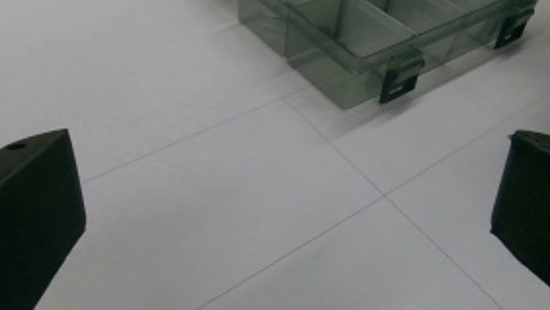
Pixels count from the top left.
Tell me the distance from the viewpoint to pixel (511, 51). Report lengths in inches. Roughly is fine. 13 in
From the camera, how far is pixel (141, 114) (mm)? 256 mm
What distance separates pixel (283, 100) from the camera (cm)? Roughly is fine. 27 cm
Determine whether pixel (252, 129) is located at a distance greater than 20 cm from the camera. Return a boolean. true
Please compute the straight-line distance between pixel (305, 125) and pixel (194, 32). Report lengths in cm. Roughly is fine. 12 cm
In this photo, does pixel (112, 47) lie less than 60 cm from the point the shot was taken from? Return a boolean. true
